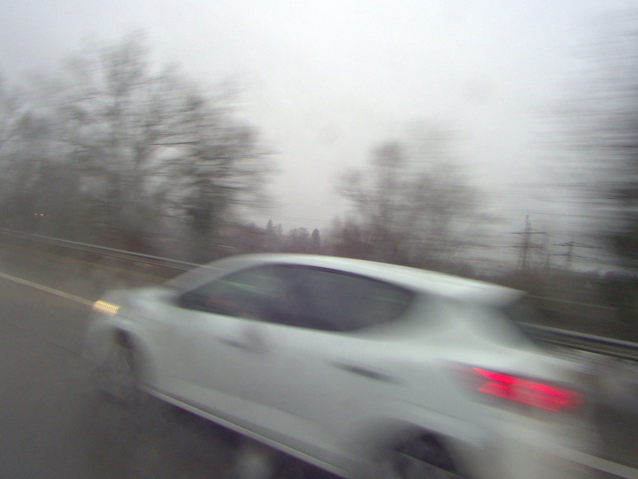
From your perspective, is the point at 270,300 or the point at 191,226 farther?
the point at 191,226

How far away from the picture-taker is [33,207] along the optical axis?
2802cm

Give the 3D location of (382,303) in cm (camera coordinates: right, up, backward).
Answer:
(38, -38, -240)

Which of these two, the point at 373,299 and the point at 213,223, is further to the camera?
the point at 213,223

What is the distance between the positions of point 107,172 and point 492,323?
23.5 meters

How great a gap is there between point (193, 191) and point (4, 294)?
1208 cm

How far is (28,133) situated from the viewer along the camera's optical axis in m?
20.2

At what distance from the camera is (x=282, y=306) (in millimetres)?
2700

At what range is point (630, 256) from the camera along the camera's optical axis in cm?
1032

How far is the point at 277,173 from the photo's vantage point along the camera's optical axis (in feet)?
66.7

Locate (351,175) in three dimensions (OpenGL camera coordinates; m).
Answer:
(2.86, 5.46, -35.50)

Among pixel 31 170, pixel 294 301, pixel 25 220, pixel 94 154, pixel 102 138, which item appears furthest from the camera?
pixel 31 170

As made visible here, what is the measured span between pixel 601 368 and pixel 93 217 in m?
29.8

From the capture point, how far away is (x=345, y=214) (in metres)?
38.2

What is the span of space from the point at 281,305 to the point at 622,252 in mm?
11091

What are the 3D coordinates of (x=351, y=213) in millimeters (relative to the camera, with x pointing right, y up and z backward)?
(3076, 2411, -38001)

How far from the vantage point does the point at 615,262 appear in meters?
11.4

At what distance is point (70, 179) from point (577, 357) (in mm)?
24445

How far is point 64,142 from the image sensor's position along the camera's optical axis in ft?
67.9

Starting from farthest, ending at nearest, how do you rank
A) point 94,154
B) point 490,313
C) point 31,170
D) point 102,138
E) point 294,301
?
point 31,170 → point 102,138 → point 94,154 → point 294,301 → point 490,313

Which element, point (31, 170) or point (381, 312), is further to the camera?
point (31, 170)

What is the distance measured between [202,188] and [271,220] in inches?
150

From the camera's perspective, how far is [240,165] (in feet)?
69.9
